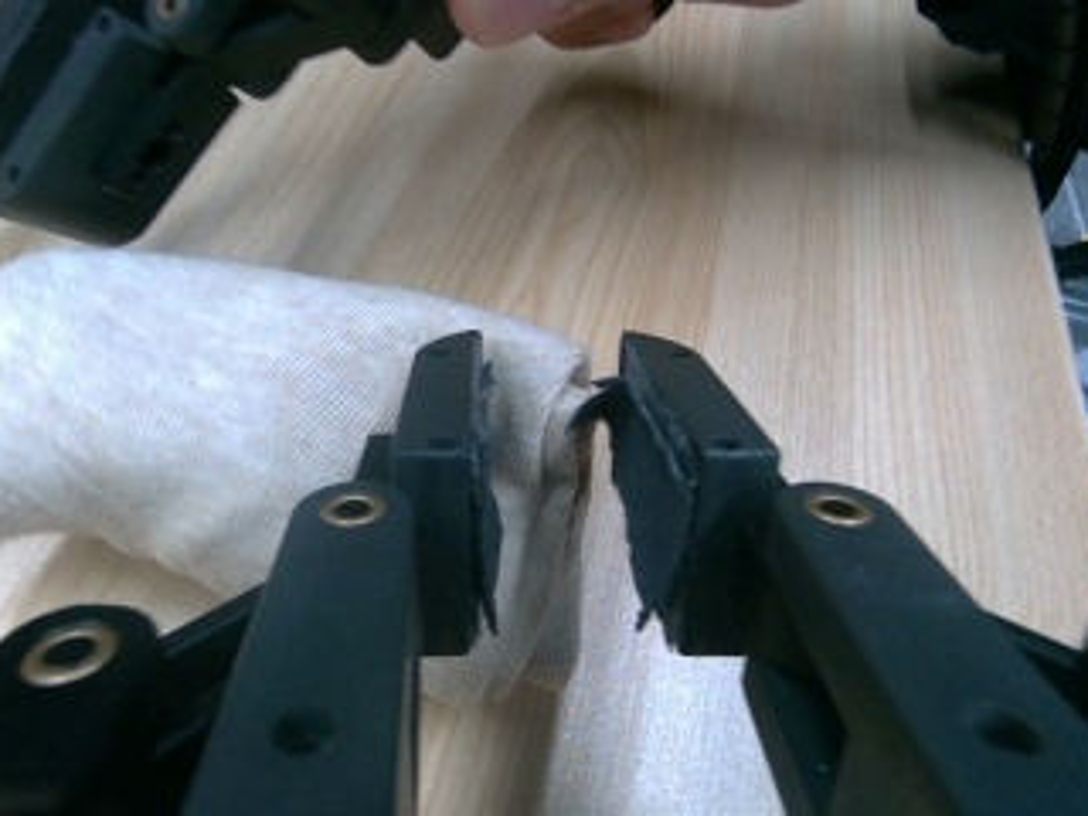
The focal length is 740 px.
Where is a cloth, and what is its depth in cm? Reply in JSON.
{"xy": [134, 396], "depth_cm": 9.8}
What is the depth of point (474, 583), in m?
0.072
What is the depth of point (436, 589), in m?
0.071
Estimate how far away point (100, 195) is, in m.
0.122
